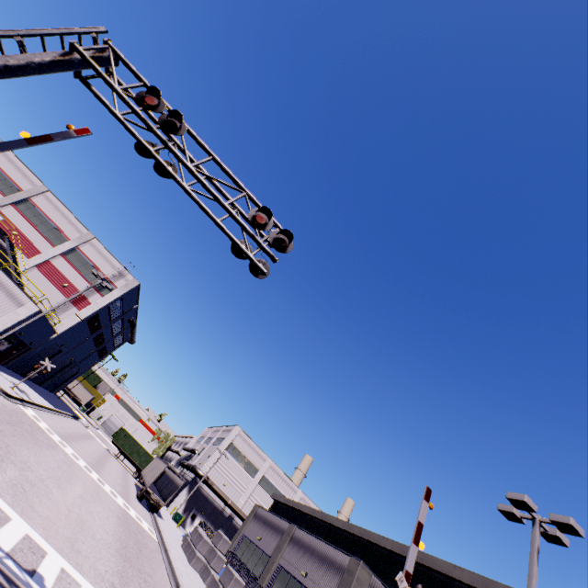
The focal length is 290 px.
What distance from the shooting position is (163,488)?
37062mm

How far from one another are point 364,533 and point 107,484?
23.0 meters

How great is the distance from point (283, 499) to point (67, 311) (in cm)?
3684

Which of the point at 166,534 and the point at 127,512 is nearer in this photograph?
the point at 127,512

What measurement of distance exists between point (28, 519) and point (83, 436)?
113 ft

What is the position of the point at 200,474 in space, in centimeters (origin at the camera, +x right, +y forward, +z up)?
(-1432, 4516, -2773)

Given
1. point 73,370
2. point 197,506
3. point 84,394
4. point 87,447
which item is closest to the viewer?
point 87,447

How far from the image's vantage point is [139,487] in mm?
41281

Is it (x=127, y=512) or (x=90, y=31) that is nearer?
(x=90, y=31)

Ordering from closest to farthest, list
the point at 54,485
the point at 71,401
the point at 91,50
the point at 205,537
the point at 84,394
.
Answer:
the point at 91,50 → the point at 54,485 → the point at 205,537 → the point at 71,401 → the point at 84,394

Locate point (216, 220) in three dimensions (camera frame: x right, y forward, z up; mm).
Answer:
(-2245, 8500, 2112)

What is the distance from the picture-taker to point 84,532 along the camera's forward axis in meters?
12.0

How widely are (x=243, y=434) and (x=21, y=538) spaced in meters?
47.0

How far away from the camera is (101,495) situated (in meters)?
19.5

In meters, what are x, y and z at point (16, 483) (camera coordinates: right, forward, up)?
(-10.04, 10.66, -6.88)

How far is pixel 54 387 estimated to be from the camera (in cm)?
4712

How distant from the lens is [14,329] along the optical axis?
2325 centimetres

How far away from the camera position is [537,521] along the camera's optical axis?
10.6 meters

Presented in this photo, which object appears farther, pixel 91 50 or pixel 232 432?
pixel 232 432

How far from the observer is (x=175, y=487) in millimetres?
33250

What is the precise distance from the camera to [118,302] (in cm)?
3800

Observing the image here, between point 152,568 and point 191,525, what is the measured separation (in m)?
34.9

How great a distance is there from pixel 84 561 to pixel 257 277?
1139 cm
